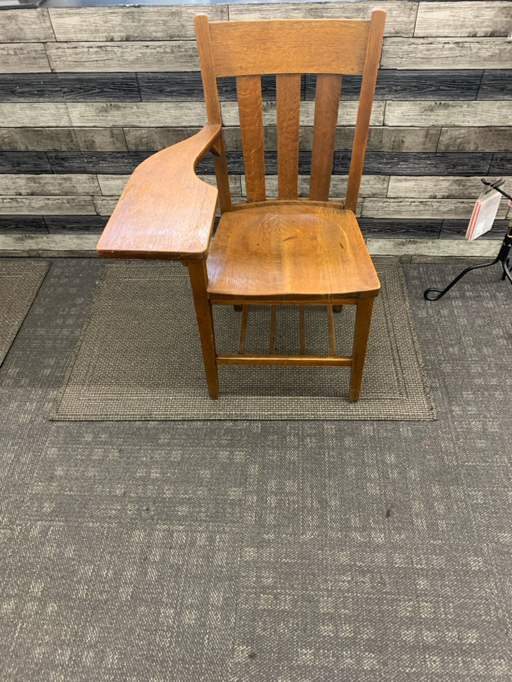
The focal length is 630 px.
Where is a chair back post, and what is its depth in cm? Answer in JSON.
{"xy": [365, 106], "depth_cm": 143.9}
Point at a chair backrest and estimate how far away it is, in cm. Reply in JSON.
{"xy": [289, 67], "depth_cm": 142.8}
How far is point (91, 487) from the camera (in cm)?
149.8
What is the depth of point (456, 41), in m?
1.592
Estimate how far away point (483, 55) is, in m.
1.610
